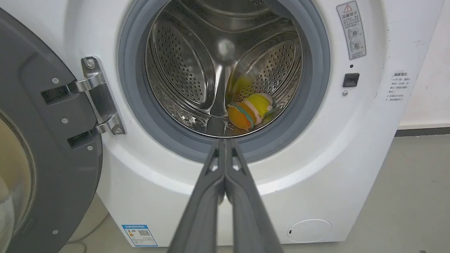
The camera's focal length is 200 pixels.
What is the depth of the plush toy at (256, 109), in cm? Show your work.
Actual size: about 15.7 cm
Opposite edges: (230, 120), (272, 103)
Size in pixels = sqrt((272 - 230)^2 + (120 - 103)^2) = 45 px
Distance = focal length * actual size / size in pixels = 200 * 15.7 / 45 = 69.8 cm
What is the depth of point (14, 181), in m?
0.230
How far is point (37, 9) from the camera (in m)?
0.252
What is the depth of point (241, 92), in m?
0.747
